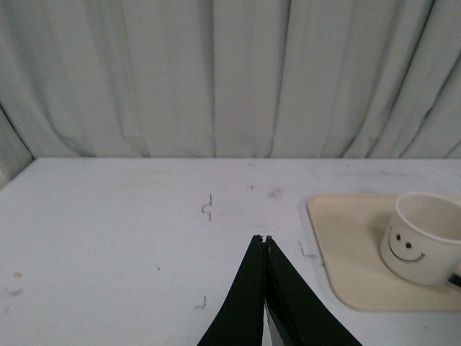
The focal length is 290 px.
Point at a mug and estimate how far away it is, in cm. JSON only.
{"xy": [420, 249], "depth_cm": 32.3}
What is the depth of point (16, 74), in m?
0.492
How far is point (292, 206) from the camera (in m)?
0.492
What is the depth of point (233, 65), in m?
0.479
